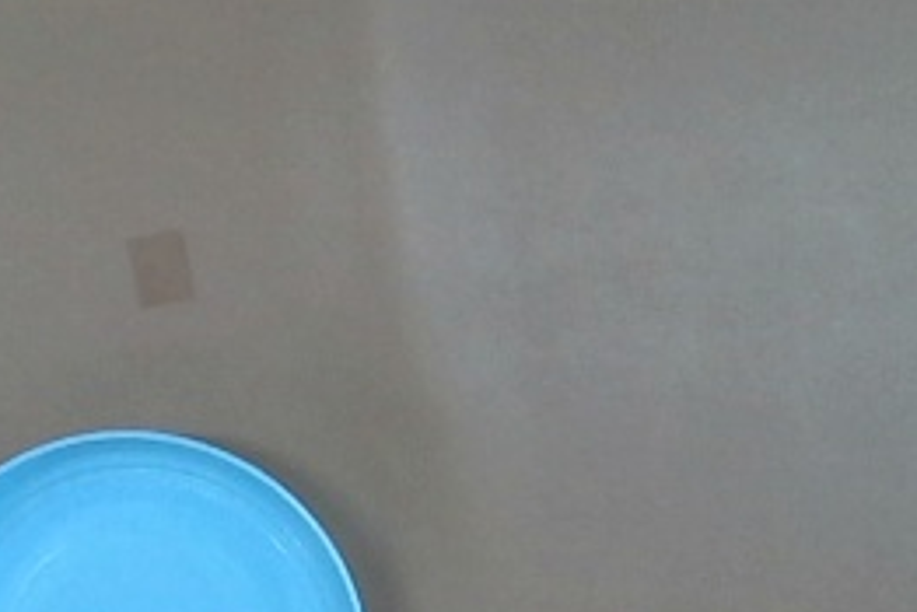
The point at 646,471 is 0 centimetres above the tabletop.
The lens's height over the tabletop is 57 centimetres.
